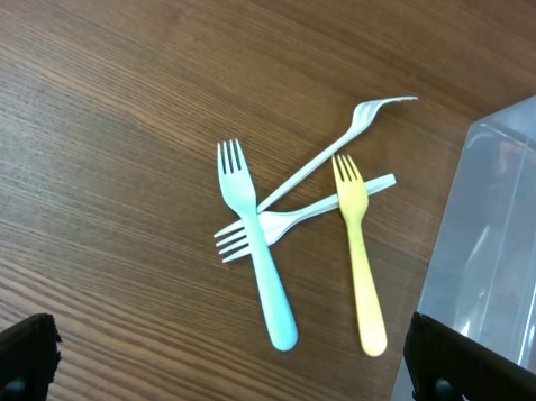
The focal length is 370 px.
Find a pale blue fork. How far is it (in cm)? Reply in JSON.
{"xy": [234, 174], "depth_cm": 27.2}
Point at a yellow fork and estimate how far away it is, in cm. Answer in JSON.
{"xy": [348, 179], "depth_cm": 29.4}
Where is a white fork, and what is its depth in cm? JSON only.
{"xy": [275, 220], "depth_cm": 27.3}
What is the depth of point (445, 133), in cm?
32.6
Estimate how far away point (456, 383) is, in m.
0.074
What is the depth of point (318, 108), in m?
0.300
